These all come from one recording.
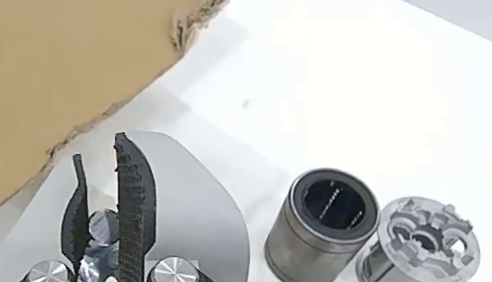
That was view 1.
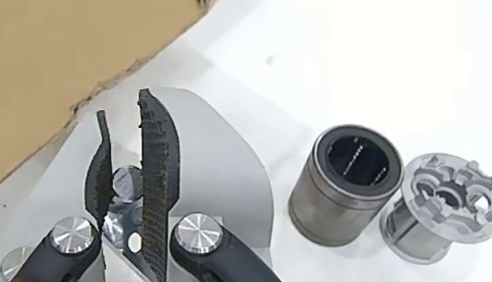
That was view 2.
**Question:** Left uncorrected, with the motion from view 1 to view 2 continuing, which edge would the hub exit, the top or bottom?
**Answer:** Top

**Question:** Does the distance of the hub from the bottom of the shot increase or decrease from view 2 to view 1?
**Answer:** Decrease

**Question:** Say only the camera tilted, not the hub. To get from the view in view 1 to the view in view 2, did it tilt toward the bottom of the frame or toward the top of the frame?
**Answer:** Toward the bottom of the frame

